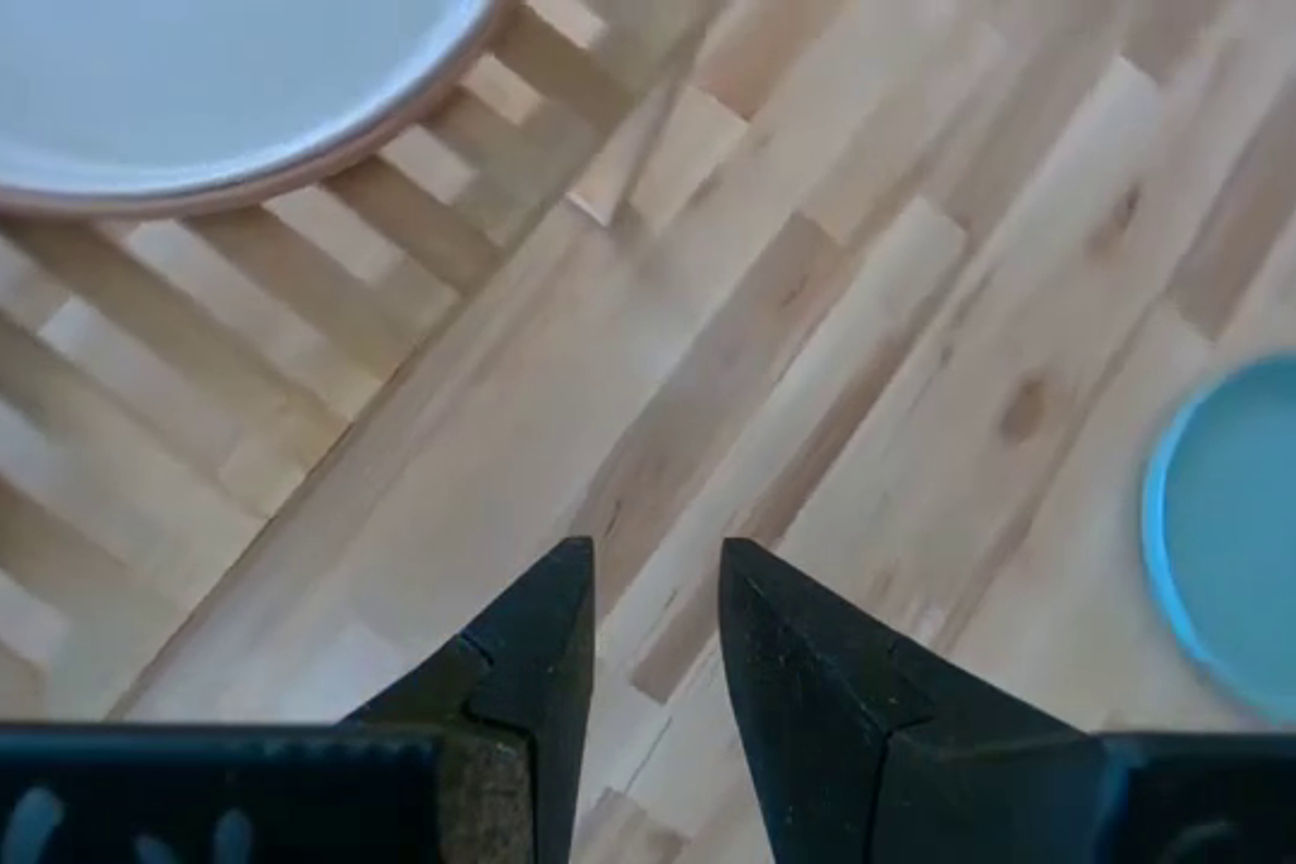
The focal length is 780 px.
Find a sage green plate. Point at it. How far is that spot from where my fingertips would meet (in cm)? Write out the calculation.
Where the fingertips would meet: pixel (667, 575), depth ~ 11.0 cm
Sage green plate: pixel (1263, 565), depth ~ 39.6 cm
Ahead = object depth - fingertip depth = 39.6 - 11.0 = 28.6 cm
Right of the fingertips ~ 33.4 cm
Down from the fingertips ~ 4.6 cm
Distance = sqrt(ahead**2 + right**2 + down**2) = sqrt(28.6**2 + 33.4**2 + 4.6**2) = 44.2 cm
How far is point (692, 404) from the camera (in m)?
0.365
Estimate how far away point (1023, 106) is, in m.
0.409
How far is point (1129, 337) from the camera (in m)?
0.403
